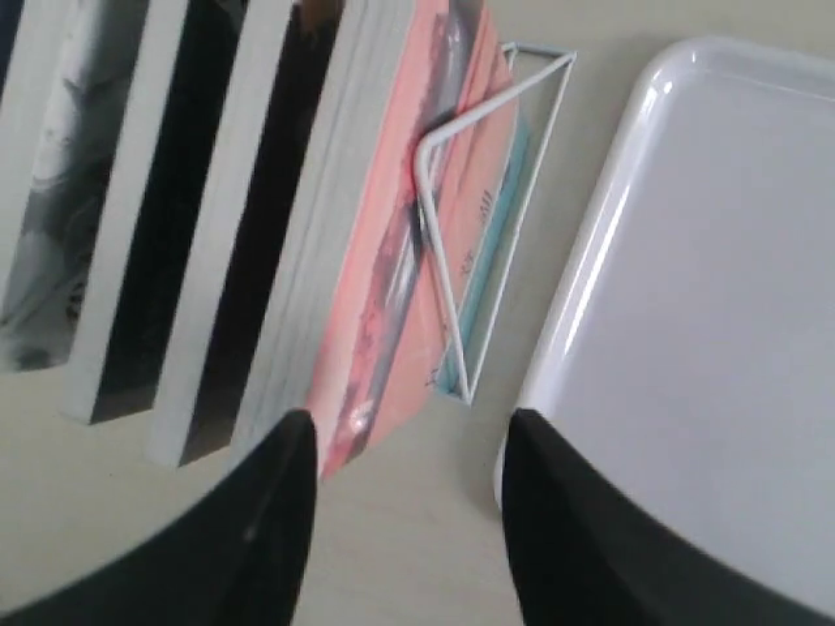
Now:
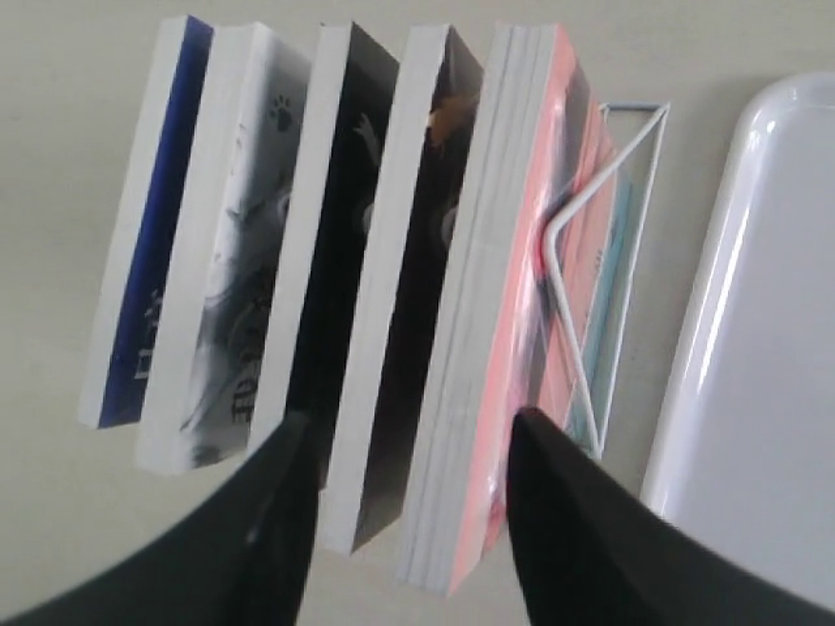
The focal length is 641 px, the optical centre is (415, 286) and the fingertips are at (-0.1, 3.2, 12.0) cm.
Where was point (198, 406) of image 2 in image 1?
[24, 301]
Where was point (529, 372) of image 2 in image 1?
[391, 297]
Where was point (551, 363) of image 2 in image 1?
[421, 296]
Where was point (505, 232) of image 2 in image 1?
[368, 134]
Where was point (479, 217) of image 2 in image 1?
[341, 114]
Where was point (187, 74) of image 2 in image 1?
out of view
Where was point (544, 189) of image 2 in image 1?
[420, 97]
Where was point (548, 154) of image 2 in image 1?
[427, 57]
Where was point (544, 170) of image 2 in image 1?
[421, 74]
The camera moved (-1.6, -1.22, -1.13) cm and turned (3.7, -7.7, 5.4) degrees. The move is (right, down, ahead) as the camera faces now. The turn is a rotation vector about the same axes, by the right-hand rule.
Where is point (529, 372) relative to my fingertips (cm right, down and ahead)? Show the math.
In image 1: (391, 297)
Lens distortion: small
With the camera's turn undone = (391, 297) rotated by (-3.7, 7.7, -5.4) degrees = (480, 337)
Disparity in x = 480 - 529 = -49 px
Pixels from centre = 480 - 415 = 65 px
Depth = (focal length * move right - pixels from centre * move ahead) / disparity = (641 * (-1.6) - 65 * (-1.13)) / (-49) = (-1025.6 - (-73.45)) / (-49) = -952.15 / (-49) = 19.4 cm
Right of the camera = (x - centre x) * depth / focal length = (529 - 415) * 19.4 / 641 = 3.5 cm
Down from the camera = (y - centre y) * depth / focal length = (372 - 286) * 19.4 / 641 = 2.6 cm
From the fingertips = (right, down, depth) - fingertips = (3.5, 2.6, 19.4) - (-0.1, 3.2, 12.0) = (3.6, -0.6, 7.4) cm
Between the fingers? no
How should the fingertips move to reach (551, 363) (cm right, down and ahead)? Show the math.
In image 1: (421, 296)
Lens distortion: small
With the camera's turn undone = (421, 296) rotated by (-3.7, 7.7, -5.4) degrees = (511, 333)
Disparity in x = 511 - 551 = -40 px
Pixels from centre = 511 - 415 = 96 px
Depth = (focal length * move right - pixels from centre * move ahead) / disparity = (641 * (-1.6) - 96 * (-1.13)) / (-40) = (-1025.6 - (-108.48)) / (-40) = -917.12 / (-40) = 22.9 cm
Right of the camera = (x - centre x) * depth / focal length = (551 - 415) * 22.9 / 641 = 4.9 cm
Down from the camera = (y - centre y) * depth / focal length = (363 - 286) * 22.9 / 641 = 2.8 cm
From the fingertips = (right, down, depth) - fingertips = (4.9, 2.8, 22.9) - (-0.1, 3.2, 12.0) = (5.0, -0.4, 10.9) cm
Between the fingers? no
